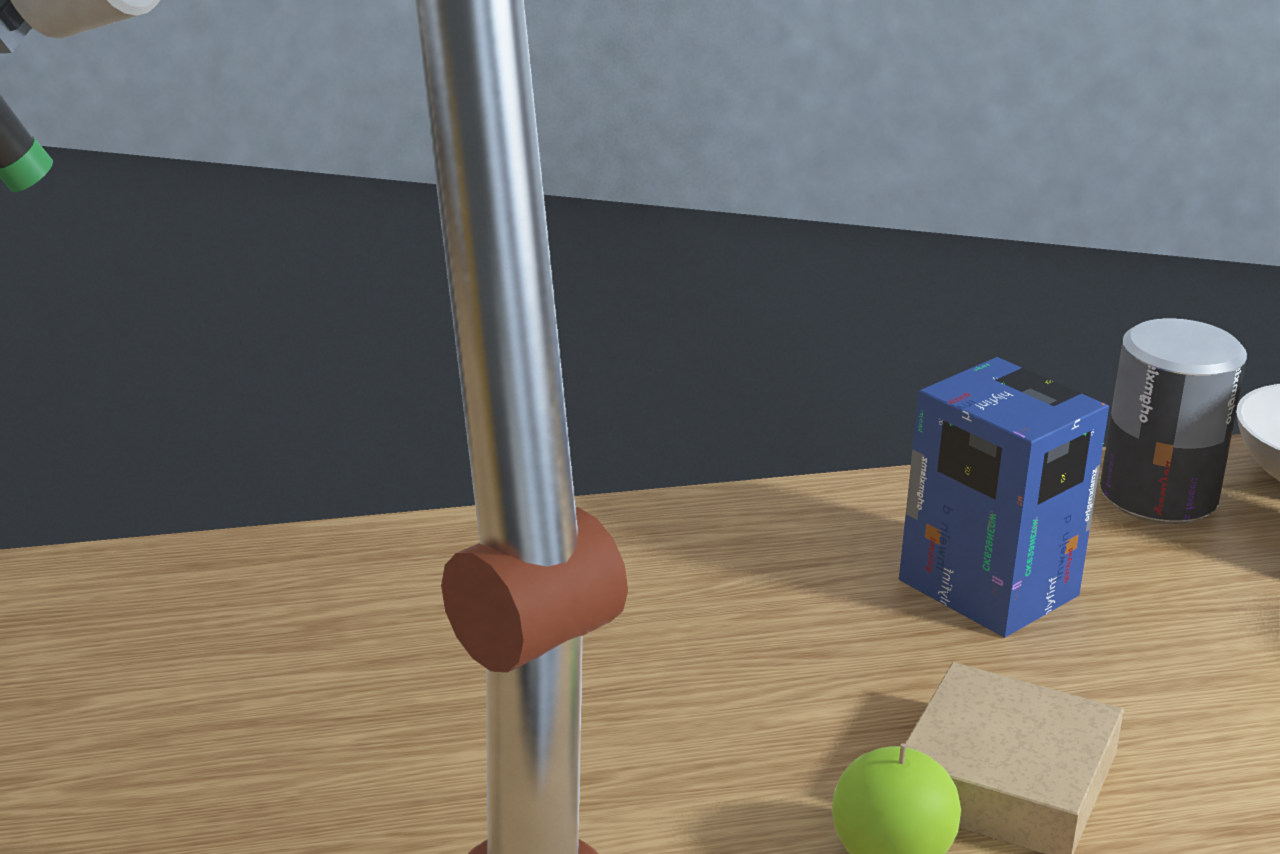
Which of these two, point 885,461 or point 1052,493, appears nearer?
point 1052,493

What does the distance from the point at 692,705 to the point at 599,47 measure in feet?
9.572

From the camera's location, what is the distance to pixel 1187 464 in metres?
1.222

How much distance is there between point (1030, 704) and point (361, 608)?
1.233ft

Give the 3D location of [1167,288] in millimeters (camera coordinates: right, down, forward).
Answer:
(968, -254, 3684)

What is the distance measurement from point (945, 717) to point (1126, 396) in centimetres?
30.8

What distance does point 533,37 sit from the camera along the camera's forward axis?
385.9cm

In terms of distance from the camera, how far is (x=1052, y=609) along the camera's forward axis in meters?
1.153

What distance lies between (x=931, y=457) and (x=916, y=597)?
89 millimetres

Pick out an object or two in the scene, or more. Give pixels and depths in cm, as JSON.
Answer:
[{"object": "can", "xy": [1172, 420], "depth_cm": 121.0}]

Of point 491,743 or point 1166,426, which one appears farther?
point 1166,426

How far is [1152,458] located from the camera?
1.225m

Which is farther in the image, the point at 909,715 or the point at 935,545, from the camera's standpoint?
the point at 935,545

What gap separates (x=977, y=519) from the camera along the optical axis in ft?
3.660

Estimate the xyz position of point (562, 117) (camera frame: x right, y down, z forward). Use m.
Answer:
(-0.152, -0.605, 3.923)

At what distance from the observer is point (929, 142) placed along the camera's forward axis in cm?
380.9

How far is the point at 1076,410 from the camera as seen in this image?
3.619 feet

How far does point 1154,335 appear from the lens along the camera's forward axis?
1230 millimetres
